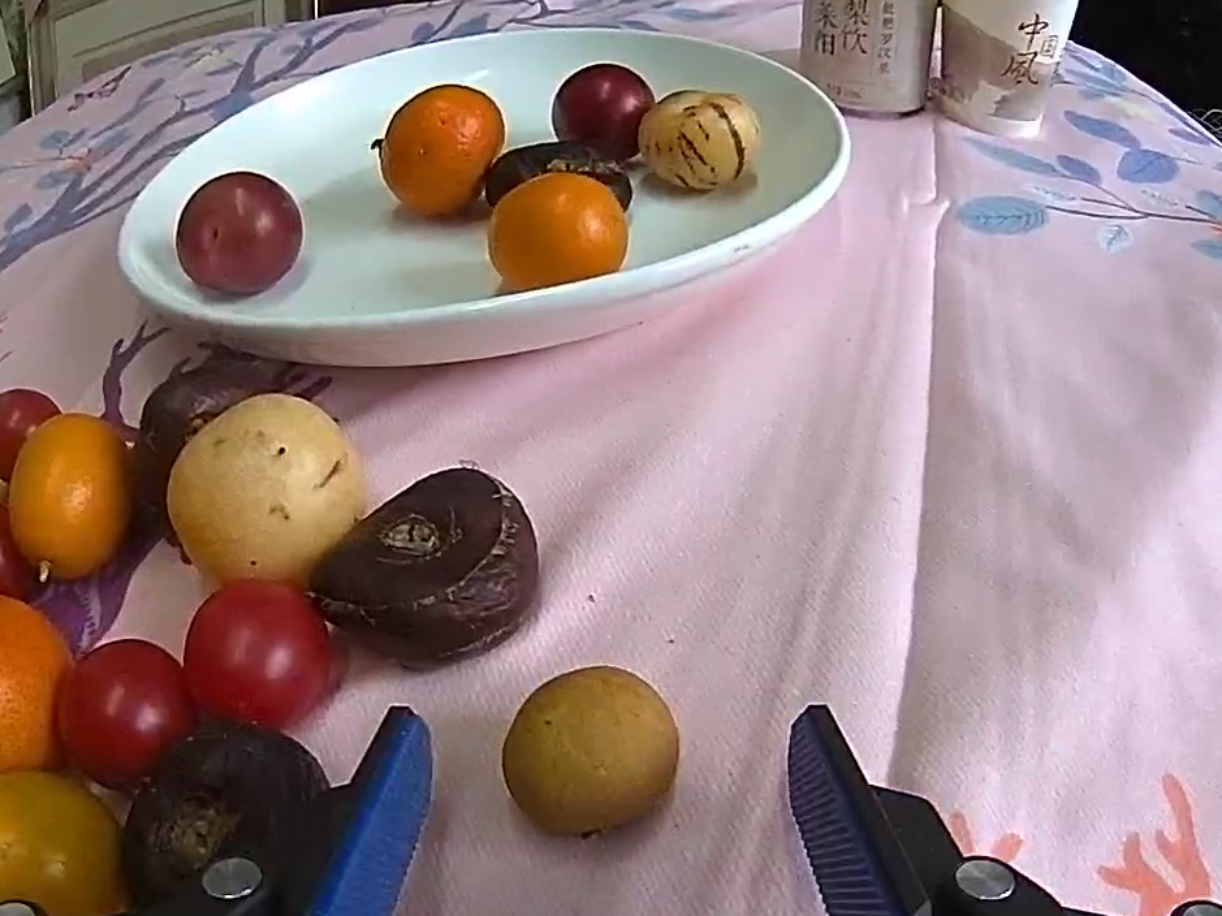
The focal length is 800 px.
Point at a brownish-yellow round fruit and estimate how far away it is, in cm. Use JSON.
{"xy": [590, 759], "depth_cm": 11.9}
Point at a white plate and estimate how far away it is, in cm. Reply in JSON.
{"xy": [380, 289], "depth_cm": 23.1}
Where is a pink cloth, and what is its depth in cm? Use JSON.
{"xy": [1045, 465], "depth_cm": 17.4}
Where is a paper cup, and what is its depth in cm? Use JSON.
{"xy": [1009, 13], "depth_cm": 26.5}
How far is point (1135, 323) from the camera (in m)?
0.207
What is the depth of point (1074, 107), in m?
0.333
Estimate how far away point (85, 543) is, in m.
0.158
